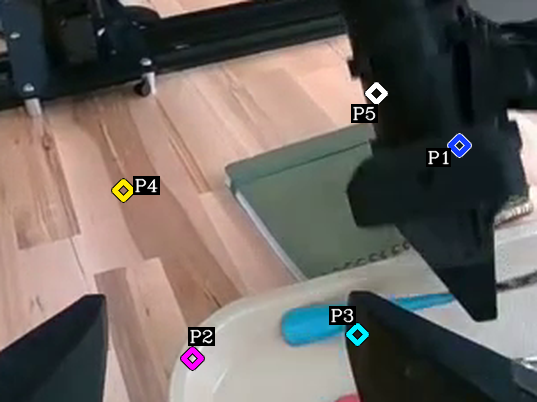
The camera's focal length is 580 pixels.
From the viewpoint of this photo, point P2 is 29 cm away.
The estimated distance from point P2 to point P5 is 16 cm.
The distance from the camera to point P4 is 41 cm.
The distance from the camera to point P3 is 10 cm.
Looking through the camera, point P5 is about 25 cm away.
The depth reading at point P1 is 24 cm.
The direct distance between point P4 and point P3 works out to 34 cm.
